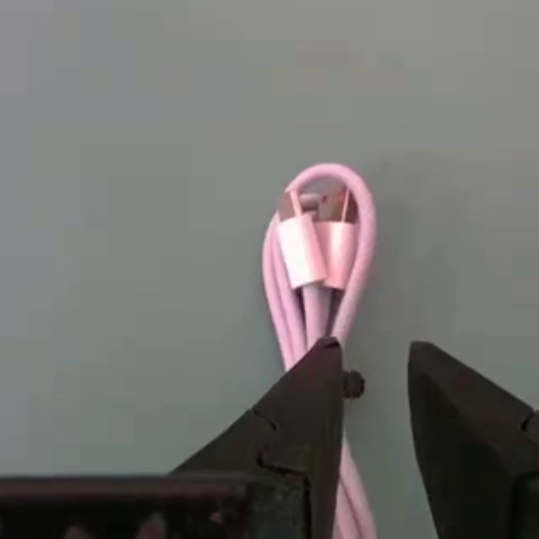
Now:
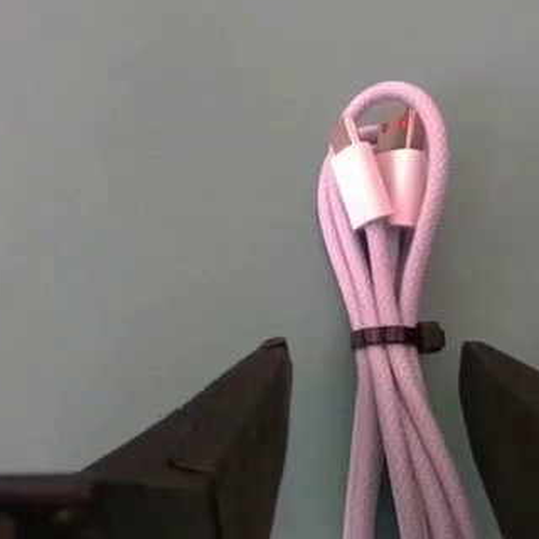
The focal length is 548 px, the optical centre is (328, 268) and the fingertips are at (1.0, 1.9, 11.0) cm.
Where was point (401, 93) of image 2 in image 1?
[339, 174]
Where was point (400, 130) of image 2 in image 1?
[337, 204]
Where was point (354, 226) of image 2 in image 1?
[293, 285]
